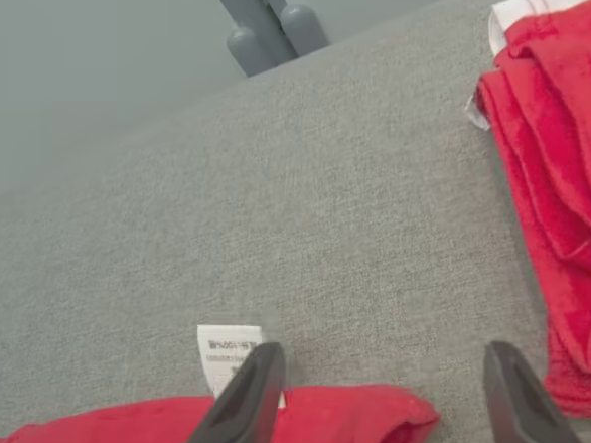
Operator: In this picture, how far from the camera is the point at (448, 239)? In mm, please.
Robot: 182
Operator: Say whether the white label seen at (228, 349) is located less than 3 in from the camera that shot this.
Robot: no
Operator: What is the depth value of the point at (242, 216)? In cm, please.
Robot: 24.7
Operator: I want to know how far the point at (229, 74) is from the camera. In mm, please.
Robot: 693
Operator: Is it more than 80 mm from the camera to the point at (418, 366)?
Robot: yes
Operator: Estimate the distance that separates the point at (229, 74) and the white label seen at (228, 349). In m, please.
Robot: 0.579
